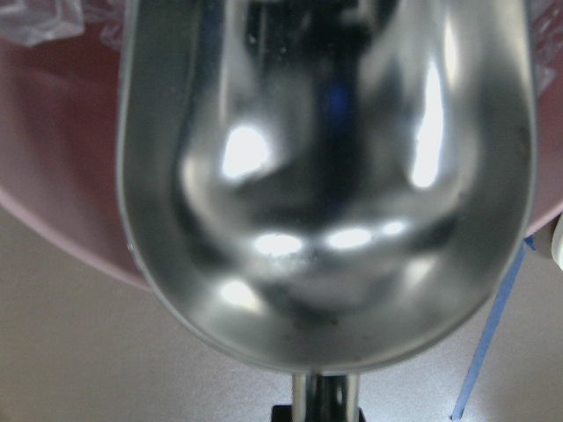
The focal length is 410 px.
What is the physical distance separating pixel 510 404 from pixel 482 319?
0.424ft

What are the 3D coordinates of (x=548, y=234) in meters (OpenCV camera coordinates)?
(0.173, 0.016, 0.264)

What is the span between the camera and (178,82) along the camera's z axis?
4.45 inches

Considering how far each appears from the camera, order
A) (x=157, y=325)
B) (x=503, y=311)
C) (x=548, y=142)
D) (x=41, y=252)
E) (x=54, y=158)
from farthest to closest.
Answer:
1. (x=503, y=311)
2. (x=157, y=325)
3. (x=41, y=252)
4. (x=548, y=142)
5. (x=54, y=158)

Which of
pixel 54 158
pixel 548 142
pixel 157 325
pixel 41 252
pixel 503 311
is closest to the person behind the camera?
pixel 54 158

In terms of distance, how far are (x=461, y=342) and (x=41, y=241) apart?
0.945 feet

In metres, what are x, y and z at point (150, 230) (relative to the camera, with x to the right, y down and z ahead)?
(-0.036, 0.006, 0.111)

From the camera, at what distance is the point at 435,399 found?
339mm

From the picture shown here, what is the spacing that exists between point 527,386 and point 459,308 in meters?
0.307

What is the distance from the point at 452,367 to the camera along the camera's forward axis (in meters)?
0.320

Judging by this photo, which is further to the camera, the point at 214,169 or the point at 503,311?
the point at 503,311

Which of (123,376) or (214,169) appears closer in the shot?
(214,169)

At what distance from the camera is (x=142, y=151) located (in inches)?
4.35

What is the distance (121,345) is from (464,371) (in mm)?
261

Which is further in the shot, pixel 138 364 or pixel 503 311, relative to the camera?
pixel 503 311

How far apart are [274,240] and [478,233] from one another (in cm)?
6.5

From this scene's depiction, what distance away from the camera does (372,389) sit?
1.038 feet

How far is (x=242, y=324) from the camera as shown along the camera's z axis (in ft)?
0.400

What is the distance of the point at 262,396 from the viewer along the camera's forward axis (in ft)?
0.980

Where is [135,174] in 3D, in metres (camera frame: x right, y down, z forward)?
(-0.039, -0.009, 0.109)

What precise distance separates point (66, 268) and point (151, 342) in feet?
0.236

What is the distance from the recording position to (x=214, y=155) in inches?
4.53

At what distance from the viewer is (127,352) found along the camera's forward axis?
0.254 m
